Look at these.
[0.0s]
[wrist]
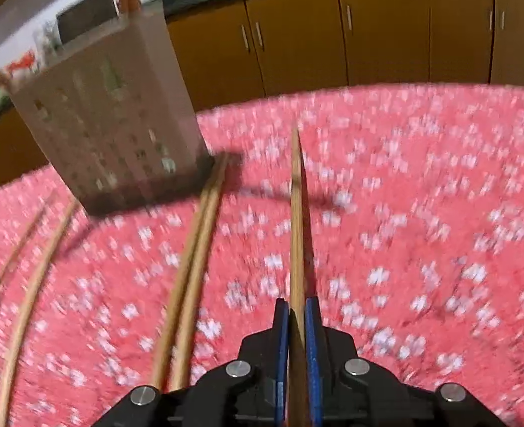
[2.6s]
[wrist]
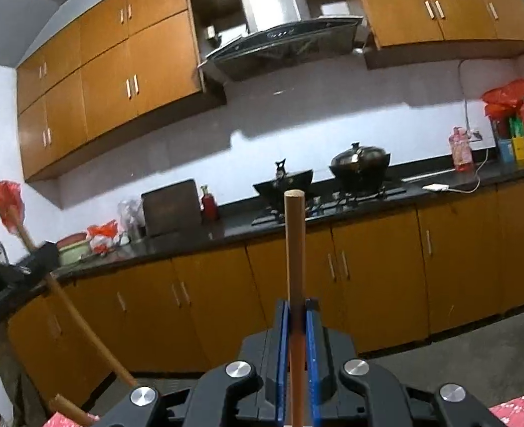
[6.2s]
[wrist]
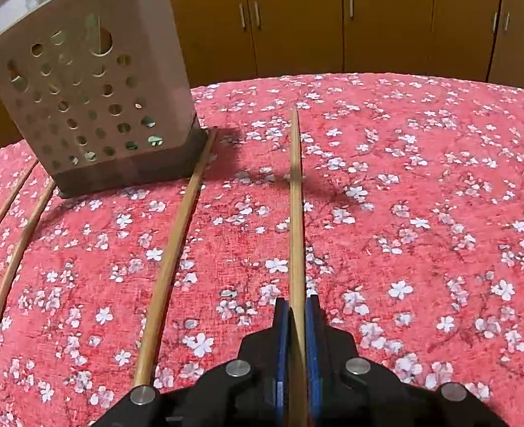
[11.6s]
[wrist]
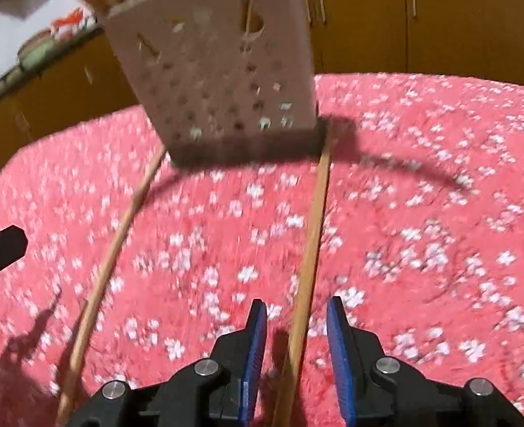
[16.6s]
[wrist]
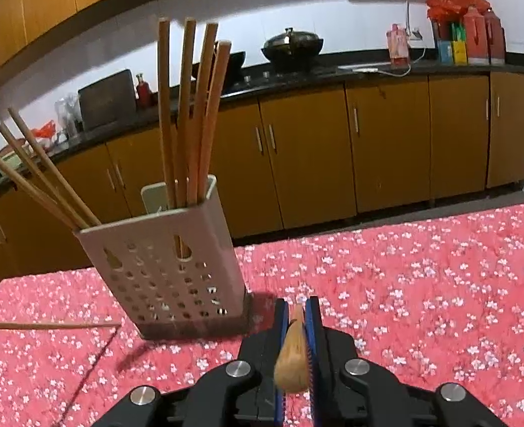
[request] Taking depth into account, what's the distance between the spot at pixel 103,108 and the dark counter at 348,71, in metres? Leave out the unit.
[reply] 1.489
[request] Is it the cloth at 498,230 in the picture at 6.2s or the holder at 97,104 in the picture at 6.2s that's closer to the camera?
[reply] cloth
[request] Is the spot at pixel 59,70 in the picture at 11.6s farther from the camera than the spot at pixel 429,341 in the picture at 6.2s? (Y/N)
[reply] Y.
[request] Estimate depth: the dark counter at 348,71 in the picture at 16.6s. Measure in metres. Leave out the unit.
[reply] 1.274
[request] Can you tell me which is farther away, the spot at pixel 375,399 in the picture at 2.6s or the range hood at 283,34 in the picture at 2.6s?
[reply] range hood at 283,34 in the picture at 2.6s
